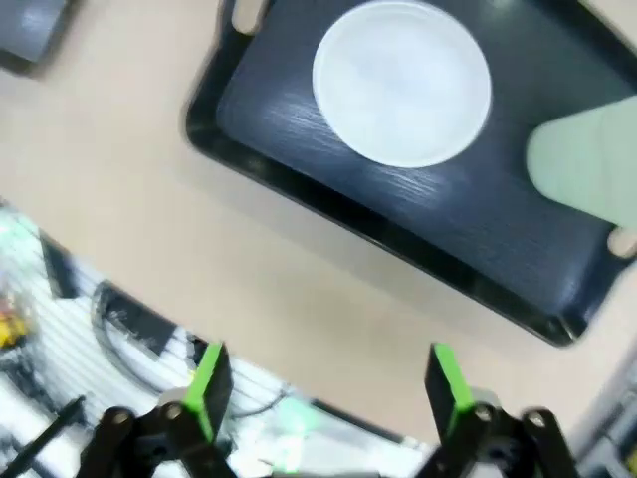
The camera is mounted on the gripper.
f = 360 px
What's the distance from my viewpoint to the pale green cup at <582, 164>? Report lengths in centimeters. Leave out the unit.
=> 16.2
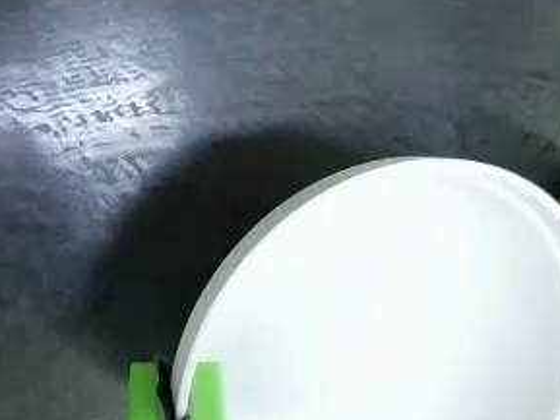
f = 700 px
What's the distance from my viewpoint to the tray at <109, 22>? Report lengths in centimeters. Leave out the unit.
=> 17.2
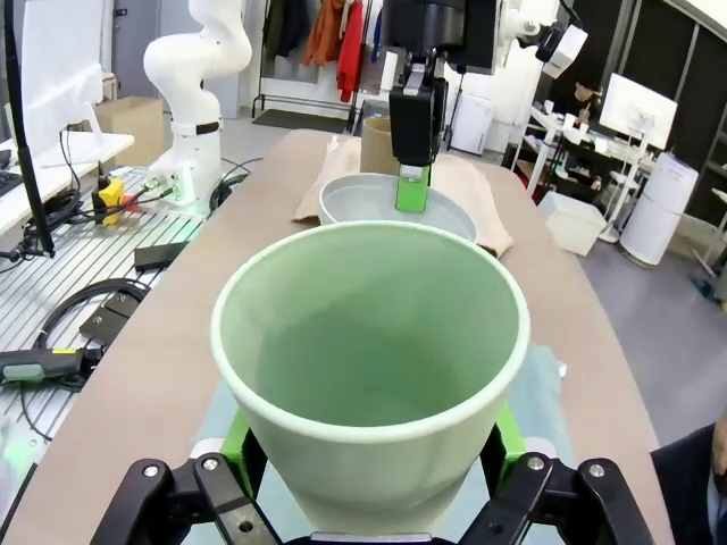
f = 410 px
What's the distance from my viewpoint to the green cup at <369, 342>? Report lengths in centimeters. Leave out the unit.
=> 15.2
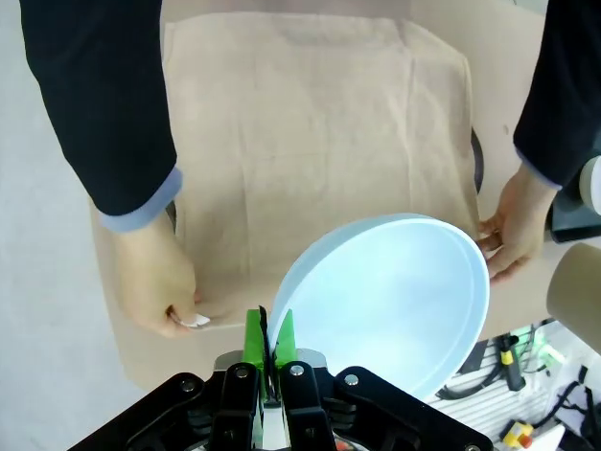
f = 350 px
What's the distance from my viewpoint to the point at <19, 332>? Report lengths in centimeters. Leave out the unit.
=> 117.7
